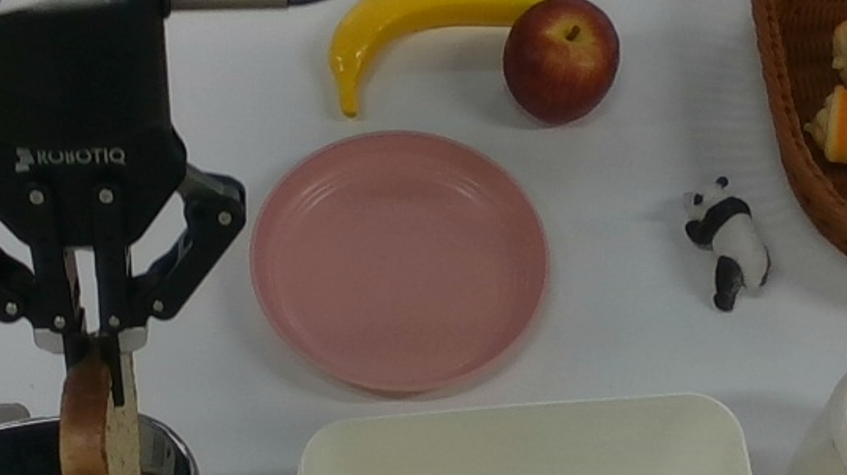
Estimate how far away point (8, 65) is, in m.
0.473
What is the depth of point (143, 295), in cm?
56.1
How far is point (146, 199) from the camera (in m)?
0.532
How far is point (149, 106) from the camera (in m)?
0.502
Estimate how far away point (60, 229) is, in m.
0.537
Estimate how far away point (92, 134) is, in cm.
49.0
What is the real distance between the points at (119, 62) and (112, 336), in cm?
12.5
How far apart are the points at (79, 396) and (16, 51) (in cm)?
16.0
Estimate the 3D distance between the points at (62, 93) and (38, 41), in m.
0.019
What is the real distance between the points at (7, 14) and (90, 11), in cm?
2.9
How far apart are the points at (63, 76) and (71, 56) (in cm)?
0.8
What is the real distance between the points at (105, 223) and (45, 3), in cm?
9.1
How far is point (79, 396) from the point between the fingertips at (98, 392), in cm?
1.4
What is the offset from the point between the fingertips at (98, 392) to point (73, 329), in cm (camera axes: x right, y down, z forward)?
-0.5, -2.5, -2.7
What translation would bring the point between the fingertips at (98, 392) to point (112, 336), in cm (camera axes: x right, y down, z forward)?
1.1, -2.2, -2.8
